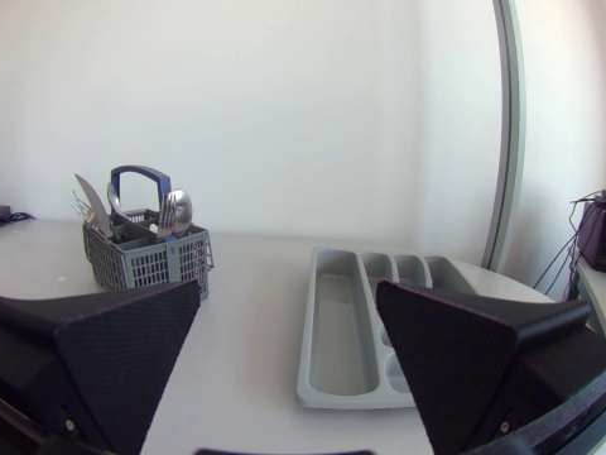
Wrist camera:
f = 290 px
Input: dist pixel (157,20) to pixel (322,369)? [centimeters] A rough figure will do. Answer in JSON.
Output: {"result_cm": 96}
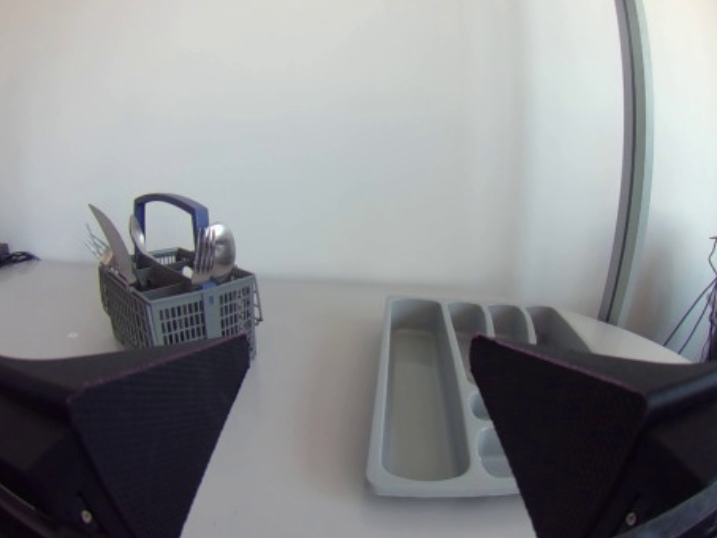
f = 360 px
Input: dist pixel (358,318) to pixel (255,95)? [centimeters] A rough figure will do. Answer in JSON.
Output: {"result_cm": 53}
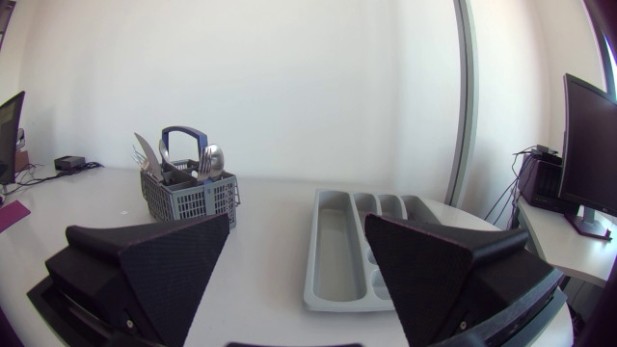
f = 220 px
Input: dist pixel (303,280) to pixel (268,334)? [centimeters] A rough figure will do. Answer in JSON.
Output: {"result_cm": 12}
